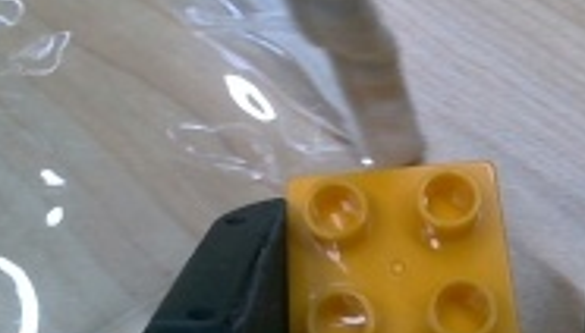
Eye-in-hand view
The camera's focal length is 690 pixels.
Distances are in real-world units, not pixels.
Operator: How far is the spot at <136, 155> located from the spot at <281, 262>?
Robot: 5.8cm
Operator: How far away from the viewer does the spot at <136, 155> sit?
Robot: 13.3cm
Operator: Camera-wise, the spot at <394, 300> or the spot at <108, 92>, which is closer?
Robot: The spot at <394, 300>
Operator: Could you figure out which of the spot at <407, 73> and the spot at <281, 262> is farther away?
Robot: The spot at <407, 73>
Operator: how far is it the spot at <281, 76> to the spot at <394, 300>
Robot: 6.3cm
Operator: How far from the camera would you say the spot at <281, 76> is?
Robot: 13.5cm
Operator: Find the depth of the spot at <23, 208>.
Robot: 13.3cm
